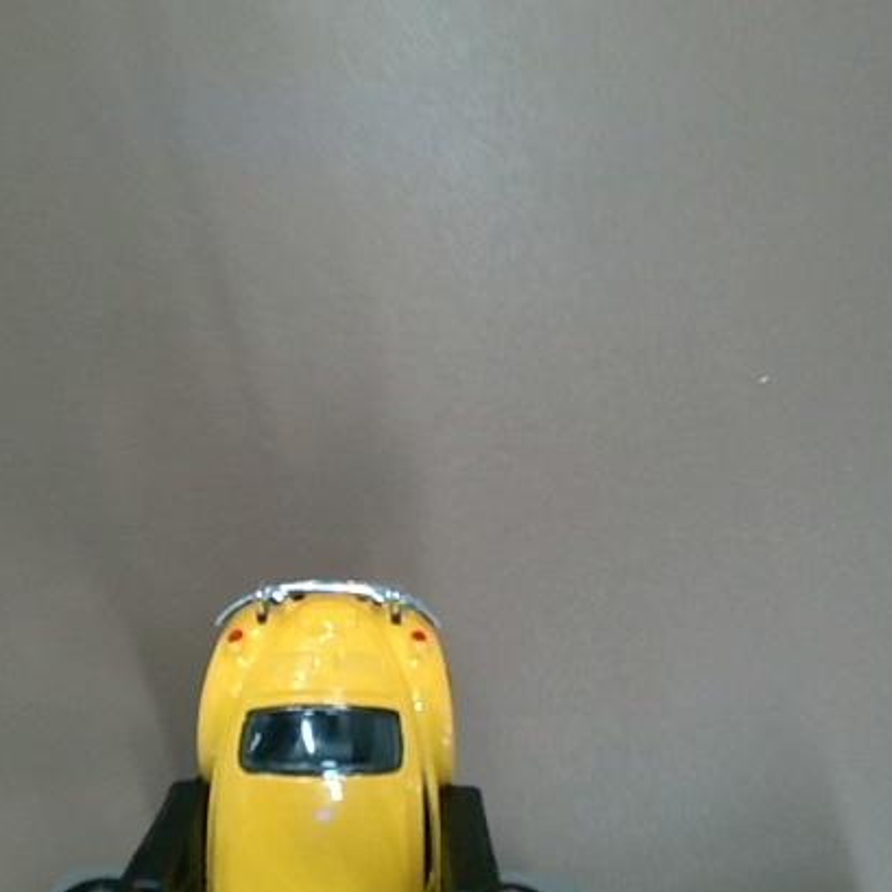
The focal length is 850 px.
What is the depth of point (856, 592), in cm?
20.6
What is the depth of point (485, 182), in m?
0.197
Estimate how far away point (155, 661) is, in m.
0.205
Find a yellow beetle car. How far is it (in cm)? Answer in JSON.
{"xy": [326, 718], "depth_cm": 13.8}
